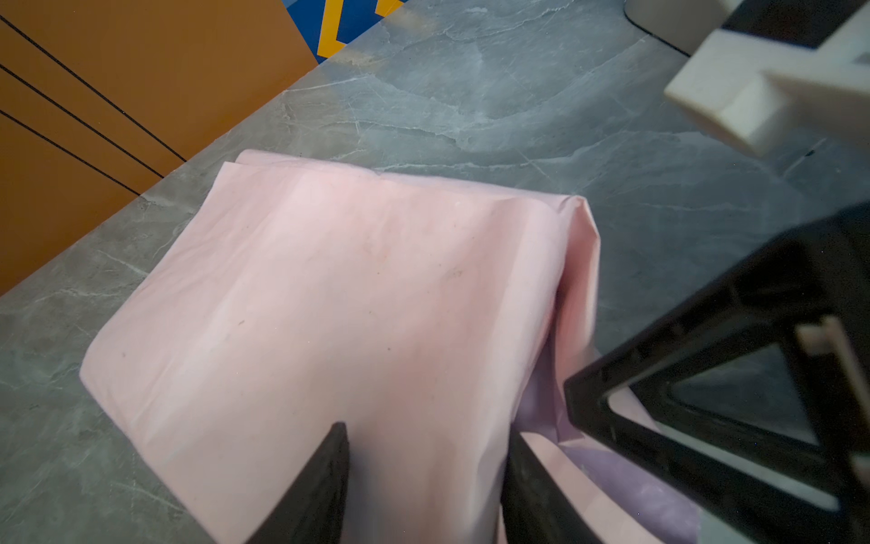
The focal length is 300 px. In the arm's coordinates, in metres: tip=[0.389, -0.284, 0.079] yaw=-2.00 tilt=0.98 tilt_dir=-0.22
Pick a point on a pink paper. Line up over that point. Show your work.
Pink paper: pixel (351, 295)
Going straight down, the gripper lands at: (421, 444)
Error right in the picture ~ -0.025 m
Error up in the picture ~ 0.047 m
Picture right, in the arm's axes = (cos(yaw), sin(yaw)) = (cos(-2.00), sin(-2.00)) = (-0.416, -0.909)
Picture up, in the arm's axes = (-sin(yaw), cos(yaw)) = (0.909, -0.416)
Move = error right * picture right + error up * picture up = -0.025 * (-0.416, -0.909) + 0.047 * (0.909, -0.416) = (0.053, 0.003) m
Target = tip + move = (0.389, -0.284) + (0.053, 0.003) = (0.442, -0.281) m
Distance to move = sqrt(0.053**2 + 0.003**2) = 0.053 m
Already lined up (within 0.02 m)? 0.053 >= 0.02, so no
